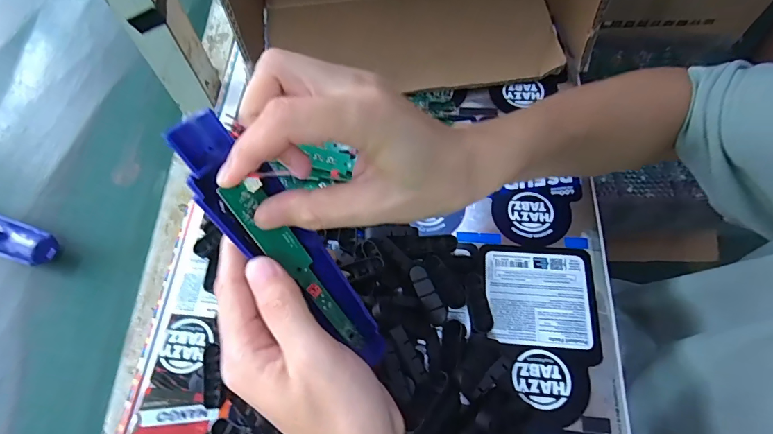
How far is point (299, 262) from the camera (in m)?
0.235
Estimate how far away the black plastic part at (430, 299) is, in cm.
33.3
